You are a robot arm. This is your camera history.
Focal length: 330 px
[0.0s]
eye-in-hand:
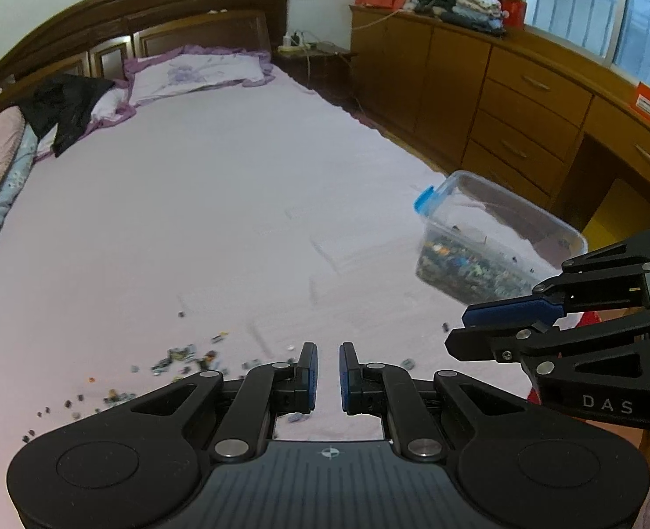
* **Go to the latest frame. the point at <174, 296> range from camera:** 48.9 cm
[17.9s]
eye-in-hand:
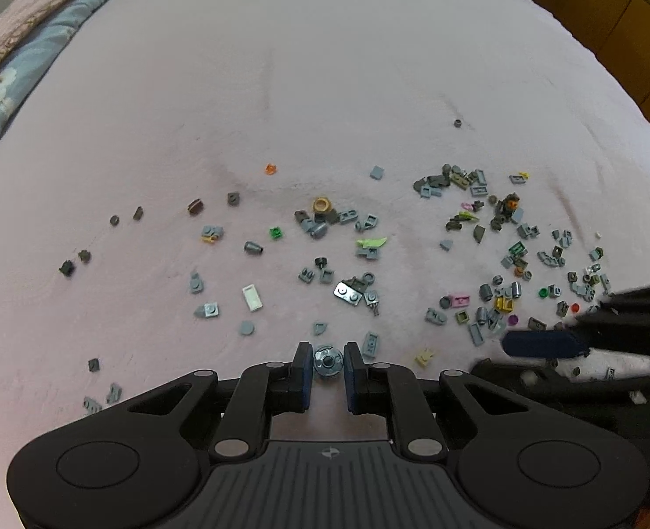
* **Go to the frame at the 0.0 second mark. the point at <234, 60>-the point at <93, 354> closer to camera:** the point at <93, 354>
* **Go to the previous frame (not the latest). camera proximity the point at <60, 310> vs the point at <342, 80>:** the point at <60, 310>
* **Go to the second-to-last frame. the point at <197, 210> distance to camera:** 64.7 cm
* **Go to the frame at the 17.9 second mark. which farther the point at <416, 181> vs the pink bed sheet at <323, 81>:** the pink bed sheet at <323, 81>
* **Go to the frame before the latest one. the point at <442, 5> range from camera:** 133.0 cm
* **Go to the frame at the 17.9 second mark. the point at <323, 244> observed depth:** 21.6 cm
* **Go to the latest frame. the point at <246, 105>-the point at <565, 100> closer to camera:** the point at <246, 105>
